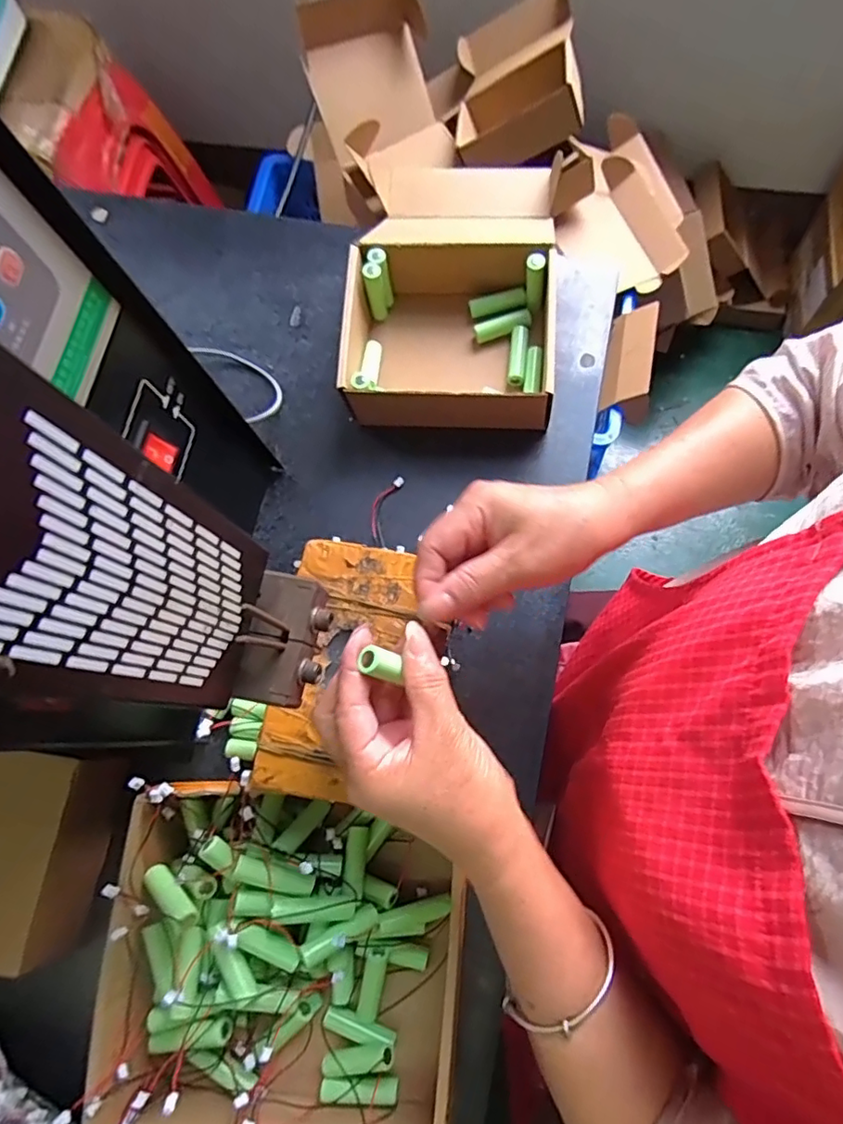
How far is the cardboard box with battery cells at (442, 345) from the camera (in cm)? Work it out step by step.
Edge pixels: (341, 324), (555, 324)
Actual span: about 17.4 cm
Span in pixels = 555 - 341 = 214 px
Focal length: about 570 px
Depth = focal length * actual span / span in pixels = 570 * 17.4 / 214 = 46.3 cm
